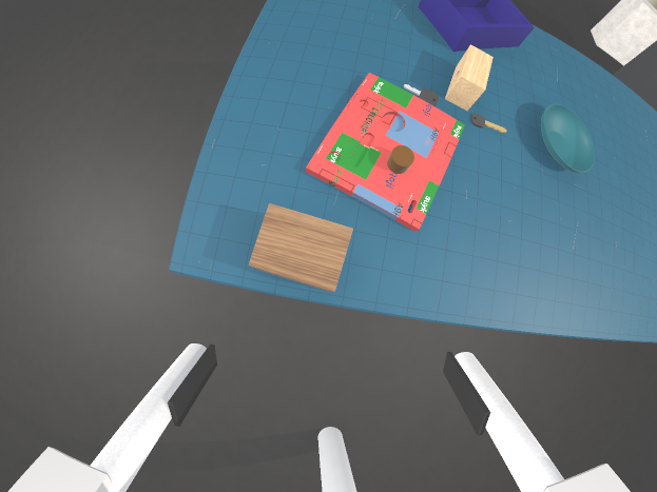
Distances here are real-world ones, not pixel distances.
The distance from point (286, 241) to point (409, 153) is 15 centimetres.
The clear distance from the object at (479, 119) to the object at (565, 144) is 5 centimetres.
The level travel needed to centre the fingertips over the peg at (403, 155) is 18 centimetres.
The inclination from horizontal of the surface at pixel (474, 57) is 1 deg.
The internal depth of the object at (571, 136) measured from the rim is 3 centimetres.
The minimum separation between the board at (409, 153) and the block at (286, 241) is 4 centimetres.
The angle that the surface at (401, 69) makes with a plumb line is 90 deg.
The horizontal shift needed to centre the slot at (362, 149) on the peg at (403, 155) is 4 centimetres.
